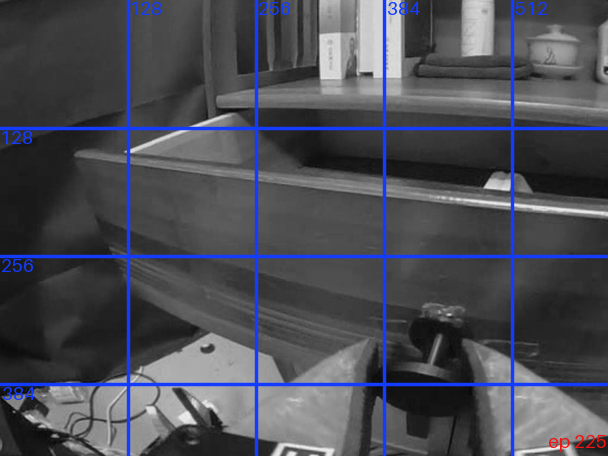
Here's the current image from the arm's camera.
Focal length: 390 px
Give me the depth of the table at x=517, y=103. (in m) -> 0.22 metres
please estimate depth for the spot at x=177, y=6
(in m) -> 0.79 metres
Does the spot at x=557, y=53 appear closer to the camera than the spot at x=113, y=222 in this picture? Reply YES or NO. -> NO
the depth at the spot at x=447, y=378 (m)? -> 0.11 metres
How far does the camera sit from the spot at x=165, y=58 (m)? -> 0.83 metres
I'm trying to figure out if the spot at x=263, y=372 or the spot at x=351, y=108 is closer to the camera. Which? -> the spot at x=351, y=108
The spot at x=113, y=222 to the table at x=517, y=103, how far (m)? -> 0.30 metres
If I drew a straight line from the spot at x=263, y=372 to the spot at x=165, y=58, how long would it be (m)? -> 0.91 metres
